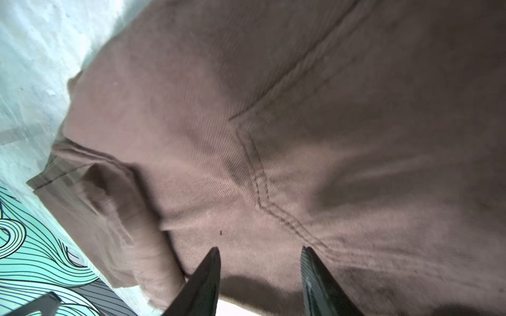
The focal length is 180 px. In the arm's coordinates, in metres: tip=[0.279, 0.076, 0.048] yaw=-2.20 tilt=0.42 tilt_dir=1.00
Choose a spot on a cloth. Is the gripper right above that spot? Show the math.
Cloth: at (266, 127)
Where the gripper would land: (275, 217)
Offset right in the picture ≈ -0.007 m
Offset up in the picture ≈ 0.058 m
Picture right, in the arm's axes = (cos(yaw), sin(yaw)) = (cos(-2.20), sin(-2.20)) = (-0.589, -0.808)
Picture up, in the arm's axes = (-sin(yaw), cos(yaw)) = (0.808, -0.589)
Move = offset right · picture right + offset up · picture up = -0.007 · (-0.589, -0.808) + 0.058 · (0.808, -0.589) = (0.051, -0.029) m
Target = tip + move = (0.279, 0.076) + (0.051, -0.029) = (0.330, 0.047) m
Distance to move = √(0.051² + (-0.029)²) = 0.059 m
Lined up (within 0.02 m)? 0.059 ≥ 0.02, so no
